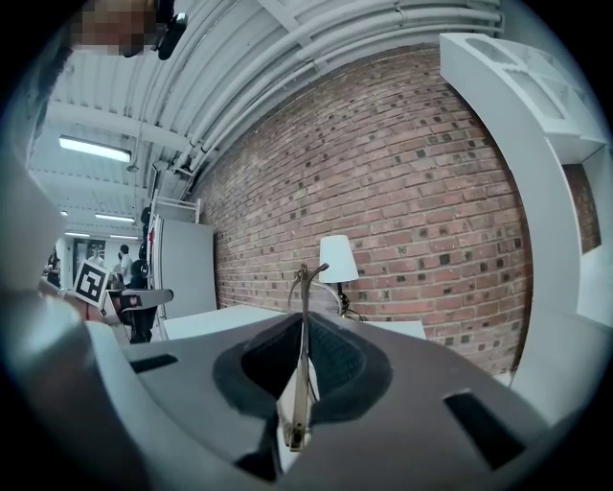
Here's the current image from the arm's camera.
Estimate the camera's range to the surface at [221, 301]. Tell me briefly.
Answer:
From where the picture was taken, the surface at [221, 301] is about 126.9 centimeters away.
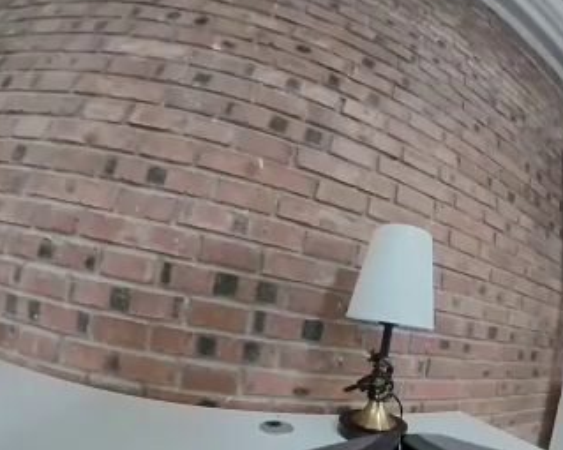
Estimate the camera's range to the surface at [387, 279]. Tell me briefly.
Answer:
From where the picture was taken, the surface at [387, 279] is about 38.4 centimeters away.
